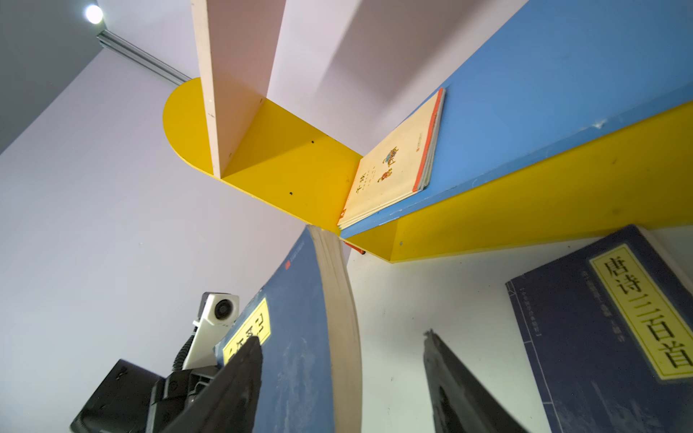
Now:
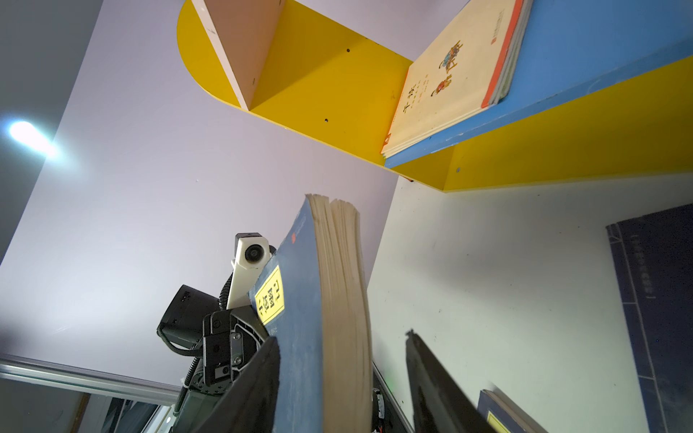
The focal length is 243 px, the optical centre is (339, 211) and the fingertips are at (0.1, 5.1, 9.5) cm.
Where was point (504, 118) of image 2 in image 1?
[428, 199]
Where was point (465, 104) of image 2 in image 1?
[401, 188]
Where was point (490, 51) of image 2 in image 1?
[415, 156]
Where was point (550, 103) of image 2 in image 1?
[455, 191]
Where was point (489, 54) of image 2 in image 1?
[415, 158]
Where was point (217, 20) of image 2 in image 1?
[218, 107]
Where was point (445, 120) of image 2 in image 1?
[388, 199]
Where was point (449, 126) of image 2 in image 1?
[391, 204]
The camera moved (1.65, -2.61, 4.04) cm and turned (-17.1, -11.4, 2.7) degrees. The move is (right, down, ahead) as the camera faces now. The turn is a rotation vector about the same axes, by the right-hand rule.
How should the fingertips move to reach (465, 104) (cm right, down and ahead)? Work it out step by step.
Match in image 1: (401, 188)
Lens distortion: small
With the camera's turn undone = (401, 188) rotated by (17.1, 11.4, -2.7) degrees = (461, 100)
Parallax in x = 461 − 465 = -4 px, too small to triangulate
Estimated depth ≈ 23.4 cm
Right of the camera ≈ 12.2 cm
Down from the camera ≈ -9.6 cm
Offset = (right, down, depth) − fingertips = (12.2, -9.6, 23.4) − (0.1, 5.1, 9.5) = (12.1, -14.7, 13.9) cm
Between the fingers? no
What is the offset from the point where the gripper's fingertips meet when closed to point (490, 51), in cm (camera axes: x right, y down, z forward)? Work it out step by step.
Match in image 1: (415, 156)
Lens distortion: small
With the camera's turn undone = (415, 156) rotated by (17.1, 11.4, -2.7) degrees = (482, 55)
Parallax in x = 482 − 490 = -8 px, too small to triangulate
Estimated depth ≈ 22.5 cm
Right of the camera ≈ 14.0 cm
Down from the camera ≈ -13.8 cm
Offset = (right, down, depth) − fingertips = (14.0, -13.8, 22.5) − (0.1, 5.1, 9.5) = (13.9, -18.9, 13.0) cm
Between the fingers? no
